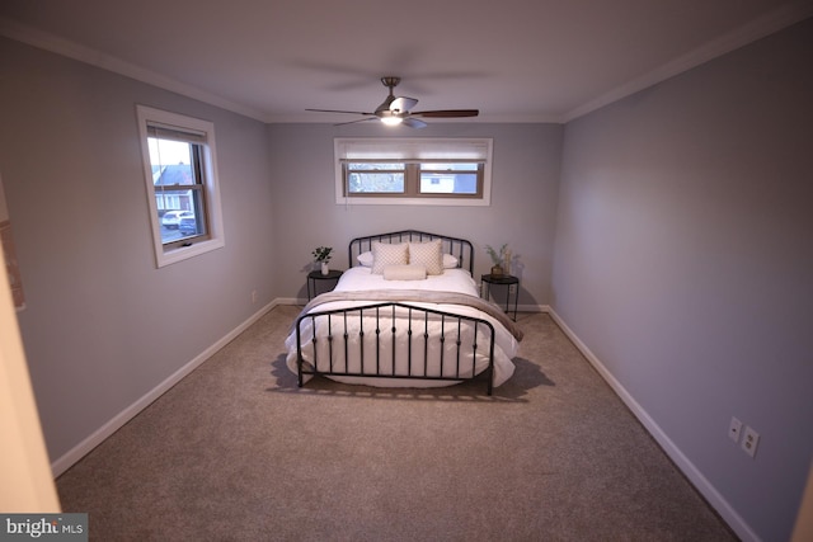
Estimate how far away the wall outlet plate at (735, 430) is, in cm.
200.6
